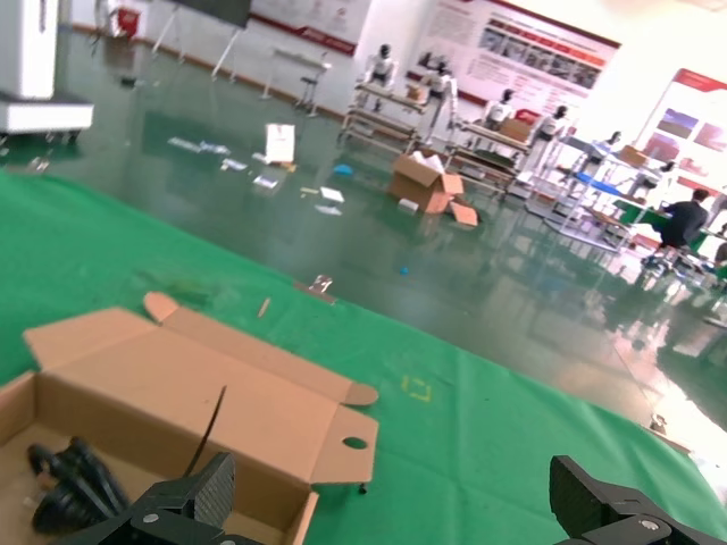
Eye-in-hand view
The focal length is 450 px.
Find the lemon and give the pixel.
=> The camera can't see the lemon from here.
So how far away from us is pixel [90, 90] in this picture? Reply in plain English.
=> Along the camera's viewing axis, pixel [90, 90] is 428 centimeters out.
What's the z-distance of the holed carton at [172, 399] from the camera? Reply in plain English.
=> The camera depth at the holed carton at [172, 399] is 39 centimeters.
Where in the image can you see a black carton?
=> I'd need a view that shows the black carton, and this one doesn't.
